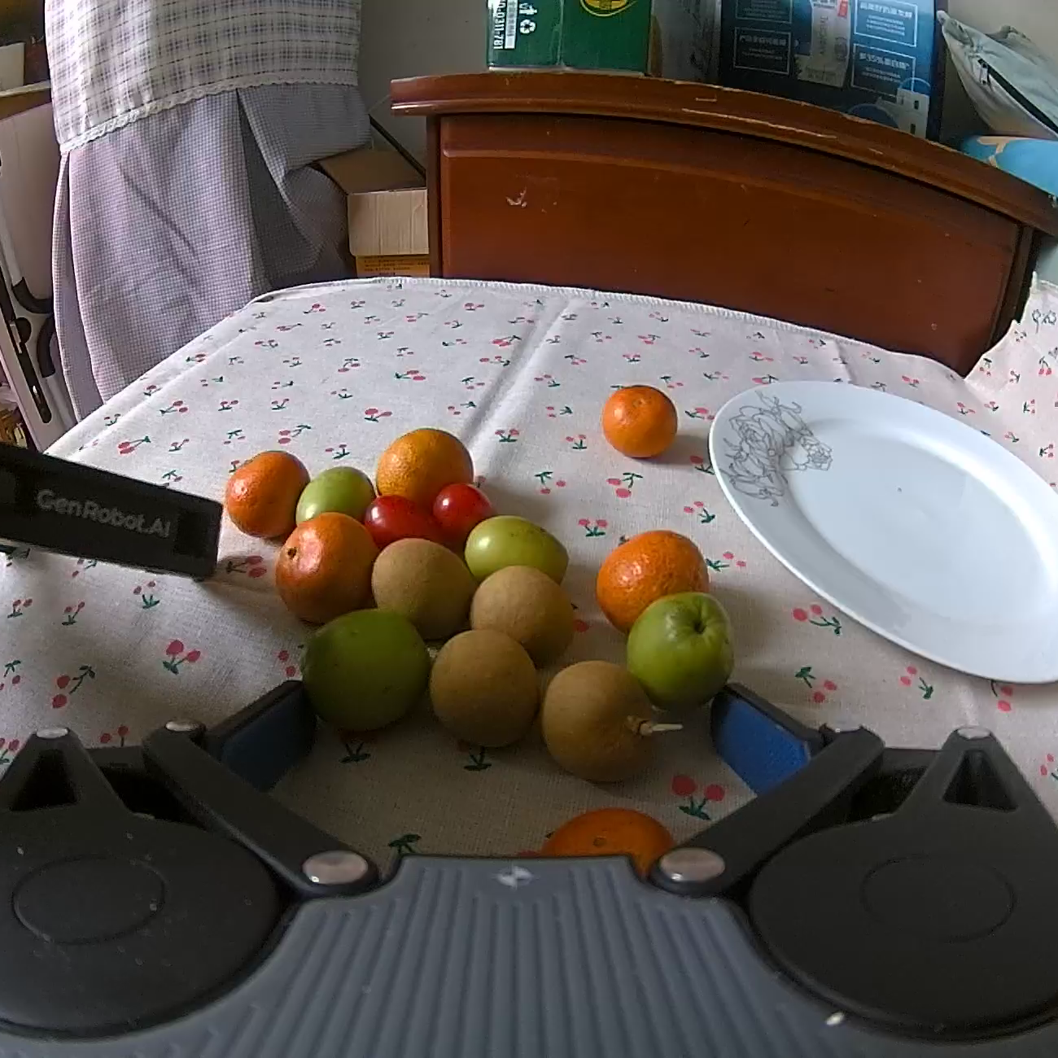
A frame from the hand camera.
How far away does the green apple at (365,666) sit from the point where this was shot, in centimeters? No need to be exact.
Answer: Approximately 14 cm.
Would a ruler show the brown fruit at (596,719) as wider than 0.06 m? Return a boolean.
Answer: False
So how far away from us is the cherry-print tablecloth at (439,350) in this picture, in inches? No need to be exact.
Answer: Approximately 13 in.
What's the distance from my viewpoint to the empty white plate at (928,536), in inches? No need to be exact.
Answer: Approximately 8 in.
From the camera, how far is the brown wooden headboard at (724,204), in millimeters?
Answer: Approximately 338 mm.
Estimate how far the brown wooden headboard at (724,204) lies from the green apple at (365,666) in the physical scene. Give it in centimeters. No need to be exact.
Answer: Approximately 37 cm.
